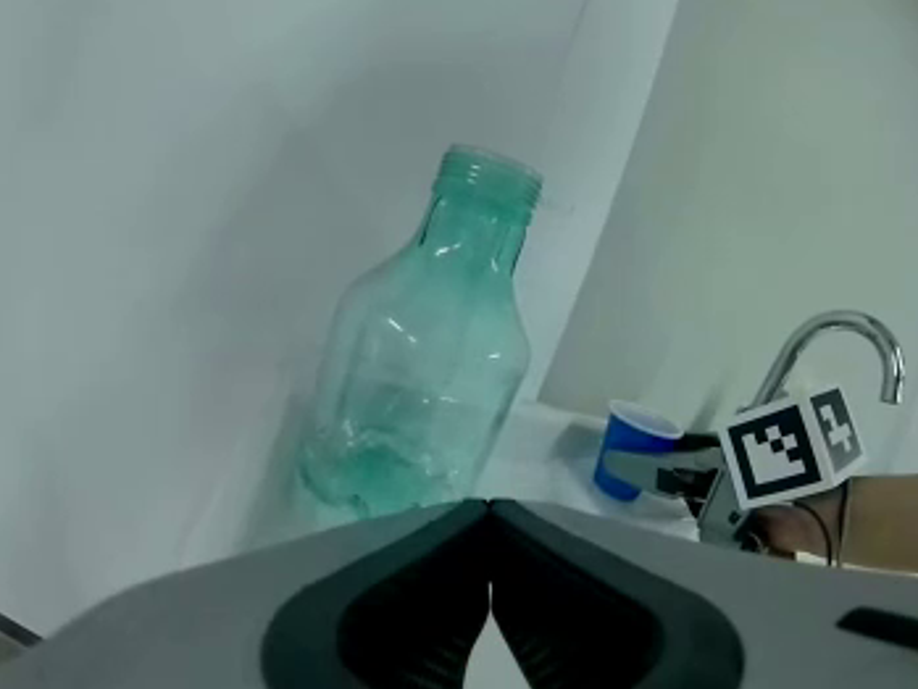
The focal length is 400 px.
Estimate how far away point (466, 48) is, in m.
0.315
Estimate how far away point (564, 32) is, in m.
0.326
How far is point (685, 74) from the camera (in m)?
0.514
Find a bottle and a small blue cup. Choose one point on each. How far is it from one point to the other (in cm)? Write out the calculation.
Bottle: pixel (427, 351), depth: about 20.9 cm
Small blue cup: pixel (637, 429), depth: about 33.4 cm
Gap in the image plane: about 18.8 cm
Depth gap = 33.4 - 20.9 = 12.5 cm
Distance = sqrt(gap in the image plane^2 + depth gap^2) = sqrt(18.8^2 + 12.5^2) = 22.6 cm
